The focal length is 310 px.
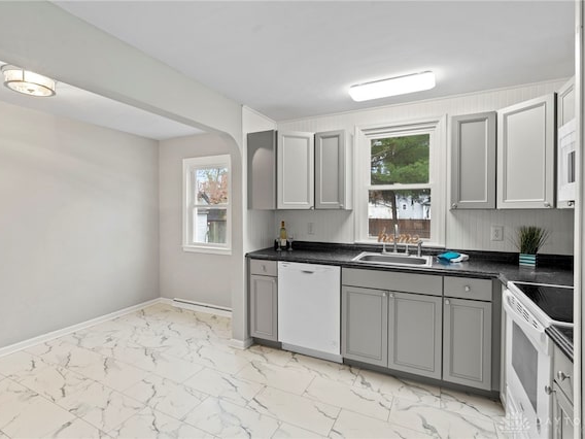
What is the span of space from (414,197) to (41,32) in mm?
3045

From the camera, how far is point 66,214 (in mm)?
3467

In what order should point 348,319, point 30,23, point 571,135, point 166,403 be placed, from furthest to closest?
point 348,319
point 166,403
point 571,135
point 30,23

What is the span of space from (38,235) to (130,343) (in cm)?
152

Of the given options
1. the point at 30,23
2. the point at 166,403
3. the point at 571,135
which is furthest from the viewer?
the point at 166,403

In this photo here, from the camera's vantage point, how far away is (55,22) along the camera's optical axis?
1.56 metres

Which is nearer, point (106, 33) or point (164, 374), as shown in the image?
point (106, 33)

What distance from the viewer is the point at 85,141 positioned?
3641mm

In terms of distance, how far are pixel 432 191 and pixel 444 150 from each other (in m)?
0.39

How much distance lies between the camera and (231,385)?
2.43m

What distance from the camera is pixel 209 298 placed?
424 cm

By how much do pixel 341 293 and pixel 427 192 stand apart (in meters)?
1.33

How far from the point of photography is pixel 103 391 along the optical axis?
2337 millimetres

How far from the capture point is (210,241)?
4333mm

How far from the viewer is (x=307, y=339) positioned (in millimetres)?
2882

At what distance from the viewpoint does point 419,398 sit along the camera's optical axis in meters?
2.30

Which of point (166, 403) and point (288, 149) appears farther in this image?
point (288, 149)

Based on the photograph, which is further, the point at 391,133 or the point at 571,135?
the point at 391,133

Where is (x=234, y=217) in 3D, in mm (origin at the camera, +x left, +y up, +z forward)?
(611, 16, 3199)

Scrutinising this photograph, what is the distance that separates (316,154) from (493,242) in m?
1.82

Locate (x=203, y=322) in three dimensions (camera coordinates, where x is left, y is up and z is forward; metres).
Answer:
(1.13, -1.29, 3.85)

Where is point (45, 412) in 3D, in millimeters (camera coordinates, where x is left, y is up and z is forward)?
(1706, -1335, 2077)

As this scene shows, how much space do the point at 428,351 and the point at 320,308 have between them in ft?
3.02
